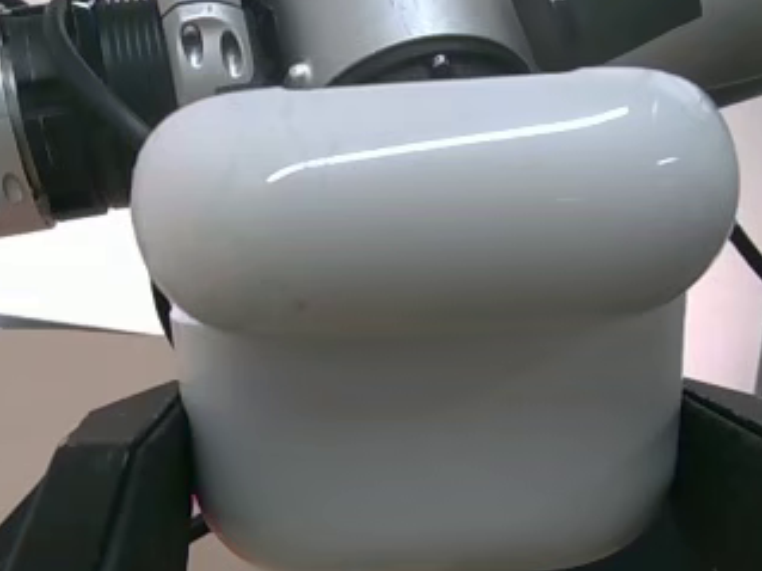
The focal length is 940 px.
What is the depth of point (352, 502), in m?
0.092
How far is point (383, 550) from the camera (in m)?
0.094
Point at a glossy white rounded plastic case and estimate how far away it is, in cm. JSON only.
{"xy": [423, 278], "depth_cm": 7.7}
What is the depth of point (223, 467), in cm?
9.4
